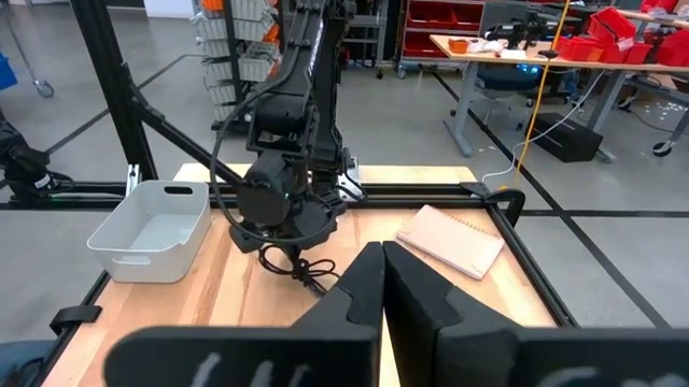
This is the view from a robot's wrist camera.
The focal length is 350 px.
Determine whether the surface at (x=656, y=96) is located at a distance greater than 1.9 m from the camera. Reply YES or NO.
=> YES
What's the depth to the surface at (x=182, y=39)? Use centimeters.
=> 502 cm
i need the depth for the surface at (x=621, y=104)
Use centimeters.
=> 369 cm
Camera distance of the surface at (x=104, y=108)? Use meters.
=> 3.06 m
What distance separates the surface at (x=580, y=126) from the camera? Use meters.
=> 2.75 m
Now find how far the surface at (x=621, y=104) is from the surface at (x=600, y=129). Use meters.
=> 1.10 m
